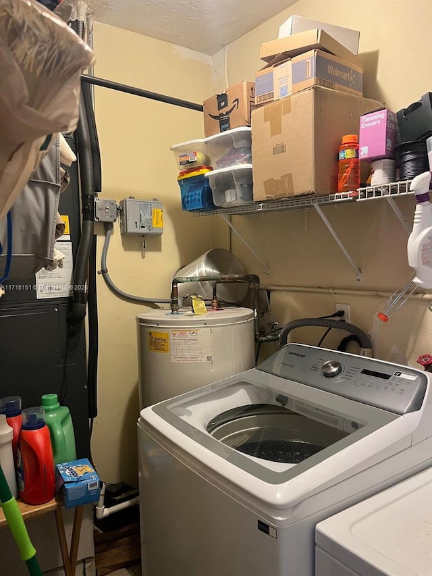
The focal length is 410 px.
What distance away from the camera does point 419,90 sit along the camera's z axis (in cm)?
148

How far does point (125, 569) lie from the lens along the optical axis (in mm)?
1908

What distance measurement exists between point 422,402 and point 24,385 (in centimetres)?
148

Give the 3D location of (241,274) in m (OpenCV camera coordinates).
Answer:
(0.14, -0.07, 2.15)

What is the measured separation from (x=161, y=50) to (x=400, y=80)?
1.33 meters

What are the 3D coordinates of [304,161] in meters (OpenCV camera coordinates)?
(0.30, -0.43, 1.40)

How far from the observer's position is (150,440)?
133 cm

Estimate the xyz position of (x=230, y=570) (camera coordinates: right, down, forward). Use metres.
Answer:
(0.04, 0.70, 1.02)

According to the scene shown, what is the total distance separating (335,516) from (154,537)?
2.32 feet

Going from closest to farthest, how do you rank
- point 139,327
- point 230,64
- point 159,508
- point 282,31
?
1. point 159,508
2. point 282,31
3. point 139,327
4. point 230,64

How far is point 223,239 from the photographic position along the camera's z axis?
2.46 metres

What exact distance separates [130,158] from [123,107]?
0.26m

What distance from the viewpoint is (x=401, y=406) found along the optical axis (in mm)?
1156

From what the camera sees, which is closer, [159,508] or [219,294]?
[159,508]

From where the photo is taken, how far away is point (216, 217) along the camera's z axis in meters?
2.51

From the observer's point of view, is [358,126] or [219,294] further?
[219,294]

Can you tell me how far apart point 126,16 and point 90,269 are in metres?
1.25

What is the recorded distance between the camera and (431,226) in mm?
1283

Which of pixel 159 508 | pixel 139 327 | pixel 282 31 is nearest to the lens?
pixel 159 508

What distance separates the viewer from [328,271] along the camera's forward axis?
185 centimetres

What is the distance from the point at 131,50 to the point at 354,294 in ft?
5.53

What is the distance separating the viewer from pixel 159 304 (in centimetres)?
228
